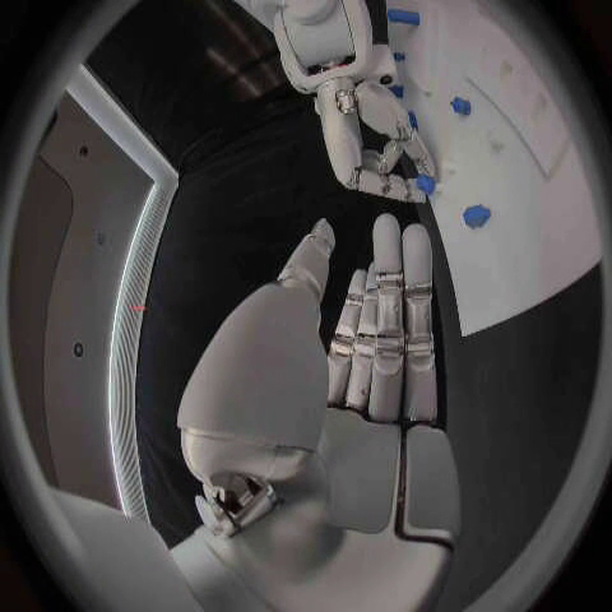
1. What depth would a depth sensor at the camera report for pixel x=437, y=209 in centimetres?
18.9
2. What depth would a depth sensor at the camera report for pixel x=185, y=191 in centimetres?
122.0
3. What depth would a depth sensor at the camera report for pixel x=290, y=147 in centimetres?
101.3
4. What depth would a depth sensor at the camera report for pixel x=209, y=152 in centimetres?
129.3
5. What depth would a depth sensor at the camera report for pixel x=176, y=208 in centimetres?
117.4
6. What depth would a depth sensor at the camera report for pixel x=174, y=182 in centimetres?
127.6
